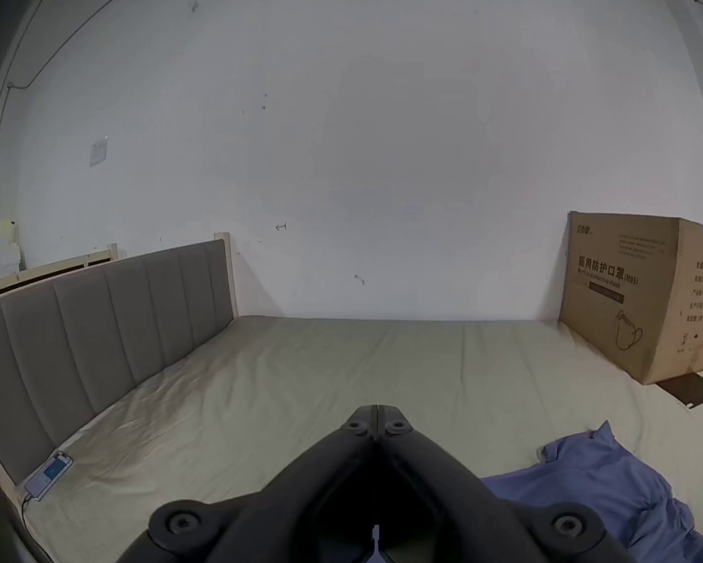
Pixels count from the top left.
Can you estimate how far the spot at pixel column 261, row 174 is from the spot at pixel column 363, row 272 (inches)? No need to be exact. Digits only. 24
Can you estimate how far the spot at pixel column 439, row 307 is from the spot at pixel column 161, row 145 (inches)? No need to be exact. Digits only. 63
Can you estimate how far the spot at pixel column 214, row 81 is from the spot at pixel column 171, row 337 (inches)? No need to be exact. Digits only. 47
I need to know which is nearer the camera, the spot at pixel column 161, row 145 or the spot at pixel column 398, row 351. spot at pixel column 398, row 351
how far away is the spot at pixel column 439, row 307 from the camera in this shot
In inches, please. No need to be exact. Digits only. 45
